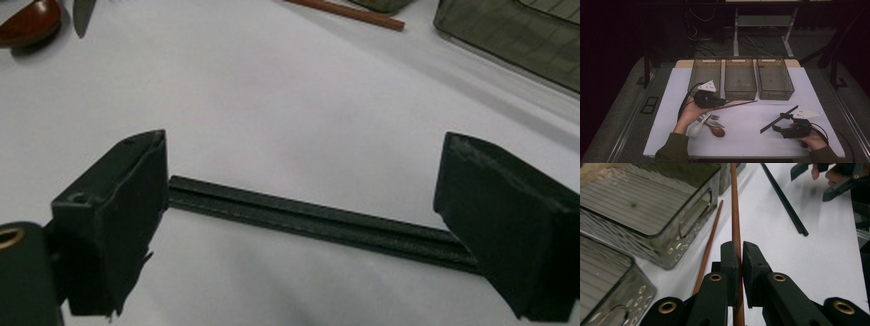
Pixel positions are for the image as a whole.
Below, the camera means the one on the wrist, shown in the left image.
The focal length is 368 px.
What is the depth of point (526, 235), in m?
0.066
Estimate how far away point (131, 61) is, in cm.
23.1
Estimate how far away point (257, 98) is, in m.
0.194
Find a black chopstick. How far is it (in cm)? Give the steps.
Location: (313, 220)
Opposite edges: (321, 238), (327, 208)
Span in the image = sqrt((327 - 321)^2 + (238 - 208)^2) = 31 px
Real span ≈ 1.2 cm
Depth = focal length * real span / span in the image = 368 * 1.2 / 31 = 14.2 cm
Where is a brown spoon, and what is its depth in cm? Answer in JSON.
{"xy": [34, 17], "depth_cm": 25.7}
